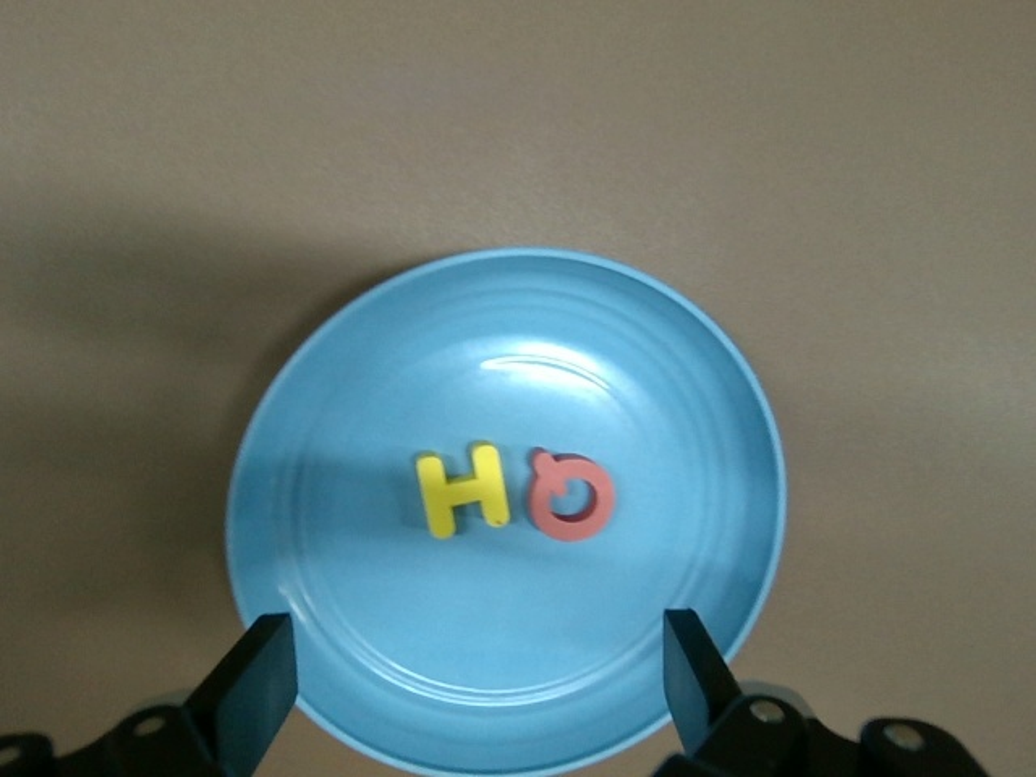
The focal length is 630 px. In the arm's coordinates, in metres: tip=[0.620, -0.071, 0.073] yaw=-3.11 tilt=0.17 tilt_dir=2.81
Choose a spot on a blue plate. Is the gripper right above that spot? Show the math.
Blue plate: at (324, 649)
Spot straight below the gripper: (460, 517)
Offset right in the image: about -0.050 m
Offset up in the image: about -0.043 m
Image right, in the arm's axes = (cos(yaw), sin(yaw)) = (cos(-3.11), sin(-3.11)) = (-1.000, -0.032)
Image up, in the arm's axes = (-sin(yaw), cos(yaw)) = (0.032, -1.000)
Move = offset right * image right + offset up * image up = -0.050 * (-1.000, -0.032) + (-0.043) * (0.032, -1.000) = (0.049, 0.045) m
Target = tip + move = (0.620, -0.071) + (0.049, 0.045) = (0.669, -0.026) m
Distance to move = sqrt(0.049^2 + 0.045^2) = 0.067 m
Lined up (within 0.02 m)? 0.067 >= 0.02, so no
